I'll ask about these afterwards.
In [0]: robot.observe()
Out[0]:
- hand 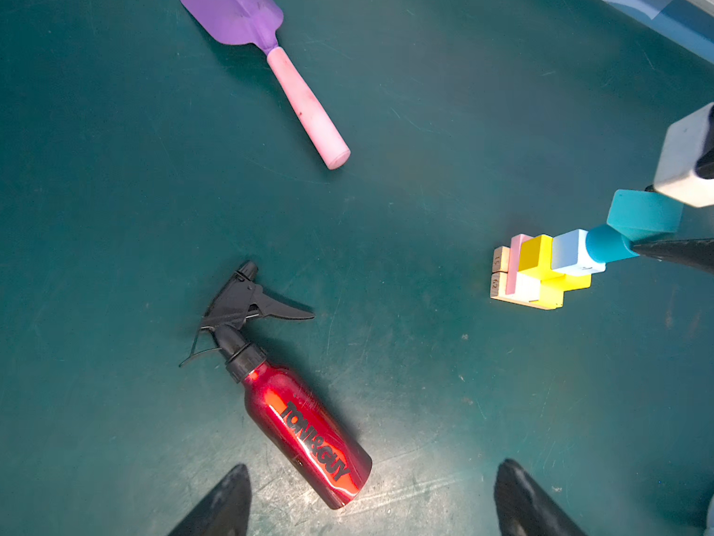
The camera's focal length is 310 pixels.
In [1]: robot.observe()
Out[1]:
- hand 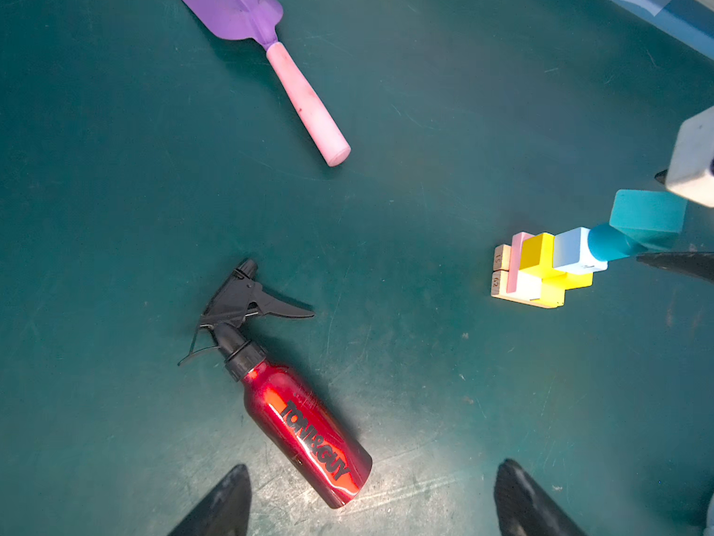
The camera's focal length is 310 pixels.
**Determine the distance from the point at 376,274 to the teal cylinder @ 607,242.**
About 191 millimeters.

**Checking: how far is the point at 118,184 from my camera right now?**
I'd say 272 millimeters.

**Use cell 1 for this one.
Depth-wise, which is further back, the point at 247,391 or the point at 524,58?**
That would be the point at 524,58.

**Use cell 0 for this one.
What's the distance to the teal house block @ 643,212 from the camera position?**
It's 207 millimeters away.

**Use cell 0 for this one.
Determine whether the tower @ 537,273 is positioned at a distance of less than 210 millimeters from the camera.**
nope

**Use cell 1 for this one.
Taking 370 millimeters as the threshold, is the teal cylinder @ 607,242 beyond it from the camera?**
nope

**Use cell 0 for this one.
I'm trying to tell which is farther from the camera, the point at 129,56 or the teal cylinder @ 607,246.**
Farther: the point at 129,56

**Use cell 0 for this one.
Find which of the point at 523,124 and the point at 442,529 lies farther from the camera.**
I'd go with the point at 523,124.

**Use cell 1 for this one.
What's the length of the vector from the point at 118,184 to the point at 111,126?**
They're about 45 millimeters apart.

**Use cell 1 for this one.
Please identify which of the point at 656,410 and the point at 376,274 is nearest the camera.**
The point at 376,274 is nearer the lens.

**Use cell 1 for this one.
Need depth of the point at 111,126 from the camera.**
About 279 millimeters.

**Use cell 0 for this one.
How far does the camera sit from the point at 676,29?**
Estimated at 461 millimeters.

